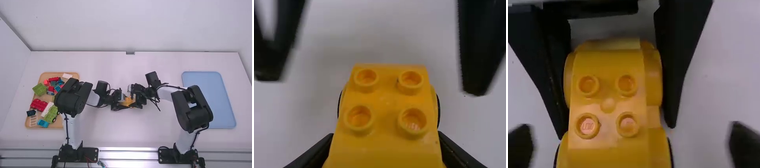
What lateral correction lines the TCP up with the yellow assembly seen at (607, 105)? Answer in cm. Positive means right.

-1.0

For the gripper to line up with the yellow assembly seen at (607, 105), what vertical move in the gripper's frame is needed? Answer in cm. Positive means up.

0.8

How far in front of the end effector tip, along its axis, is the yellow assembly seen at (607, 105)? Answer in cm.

1.0

